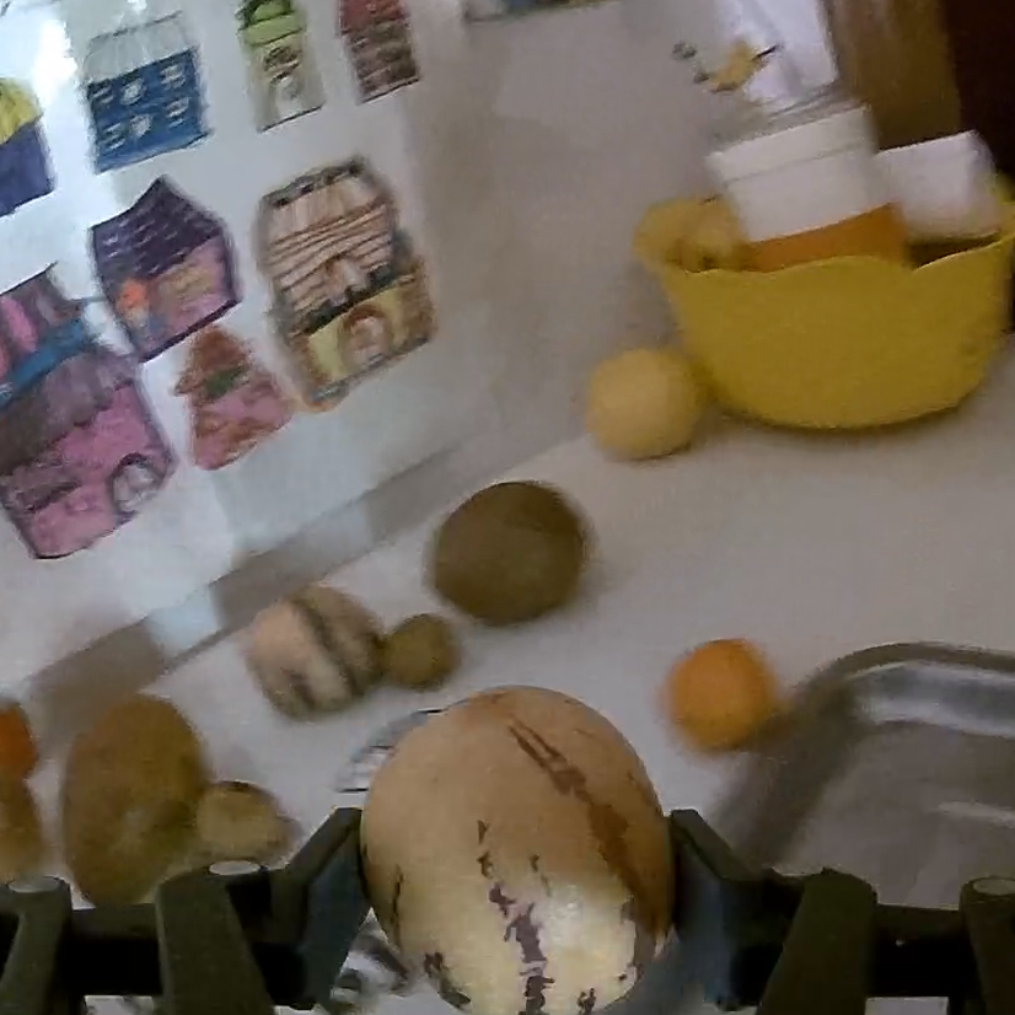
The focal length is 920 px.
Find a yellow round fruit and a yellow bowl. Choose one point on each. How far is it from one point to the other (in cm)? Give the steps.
Yellow round fruit: pixel (645, 397), depth ≈ 44.3 cm
Yellow bowl: pixel (850, 342), depth ≈ 38.2 cm
Difference across the image ≈ 8.7 cm
Depth difference = 44.3 − 38.2 = 6.1 cm
Distance = √(difference across the image² + depth difference²) = √(8.7² + 6.1²) = 10.6 cm
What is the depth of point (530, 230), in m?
0.453
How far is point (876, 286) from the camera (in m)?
0.354
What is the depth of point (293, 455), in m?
0.404
